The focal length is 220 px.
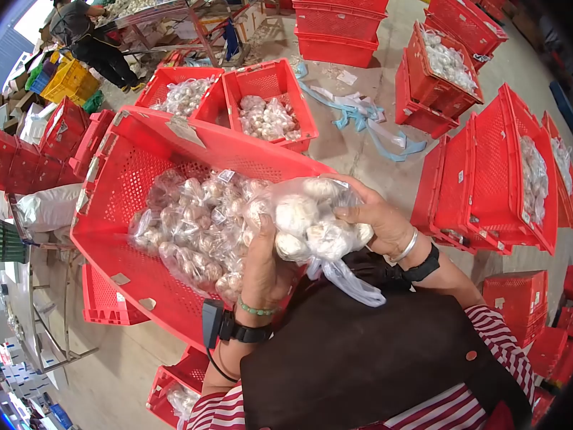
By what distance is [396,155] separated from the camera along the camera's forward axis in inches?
50.86

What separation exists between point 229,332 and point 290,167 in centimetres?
31.0

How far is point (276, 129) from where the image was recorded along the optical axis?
1209 mm

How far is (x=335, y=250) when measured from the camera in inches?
9.42

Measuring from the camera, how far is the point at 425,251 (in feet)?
0.85

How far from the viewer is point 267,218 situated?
0.872 ft

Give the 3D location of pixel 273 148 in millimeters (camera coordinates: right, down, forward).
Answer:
(-22, -123, 393)

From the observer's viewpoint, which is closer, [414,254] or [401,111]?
[414,254]

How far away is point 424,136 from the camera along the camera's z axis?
4.178 ft

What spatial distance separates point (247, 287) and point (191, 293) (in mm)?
374

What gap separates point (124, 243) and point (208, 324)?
519 mm

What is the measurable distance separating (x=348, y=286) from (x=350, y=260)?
0.35 m

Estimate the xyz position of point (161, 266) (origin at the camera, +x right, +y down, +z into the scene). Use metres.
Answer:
(-0.390, 0.163, 0.597)

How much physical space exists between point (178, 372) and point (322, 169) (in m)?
0.93

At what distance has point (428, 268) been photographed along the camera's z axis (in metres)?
0.26

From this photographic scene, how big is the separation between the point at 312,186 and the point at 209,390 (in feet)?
1.18

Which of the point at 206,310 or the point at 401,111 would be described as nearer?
the point at 206,310

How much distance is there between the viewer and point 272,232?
10.53 inches

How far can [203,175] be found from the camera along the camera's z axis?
72.1cm

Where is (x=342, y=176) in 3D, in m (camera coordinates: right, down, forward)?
(0.082, -0.057, 0.310)
